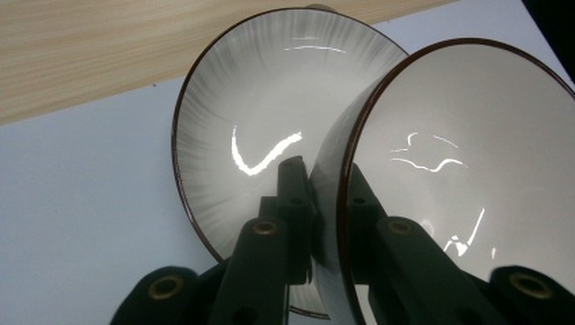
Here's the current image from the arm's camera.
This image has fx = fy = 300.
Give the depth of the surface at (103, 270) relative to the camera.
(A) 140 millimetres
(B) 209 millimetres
(A) 140 millimetres
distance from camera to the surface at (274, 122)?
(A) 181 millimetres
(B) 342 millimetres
(A) 181 millimetres
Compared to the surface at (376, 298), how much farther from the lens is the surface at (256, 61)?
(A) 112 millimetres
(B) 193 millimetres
(A) 112 millimetres
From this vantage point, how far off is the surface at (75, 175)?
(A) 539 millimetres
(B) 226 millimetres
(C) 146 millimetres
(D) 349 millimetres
(C) 146 millimetres
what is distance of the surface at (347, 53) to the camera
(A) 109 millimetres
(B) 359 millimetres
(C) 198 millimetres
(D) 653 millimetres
(C) 198 millimetres
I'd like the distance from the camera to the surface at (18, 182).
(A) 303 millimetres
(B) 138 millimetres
(B) 138 millimetres
